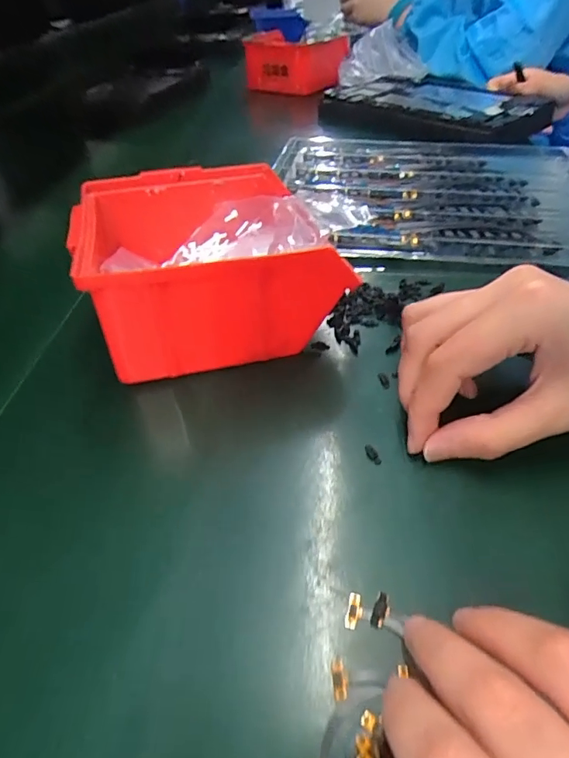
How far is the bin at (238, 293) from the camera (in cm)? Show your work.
Endpoints: (70, 278), (361, 278)
Real size ≈ 16.5 cm
Size in the image = 361 - 70 = 291 px
Focal length ≈ 480 px
Depth = focal length * real size / size in the image = 480 * 16.5 / 291 = 27.2 cm
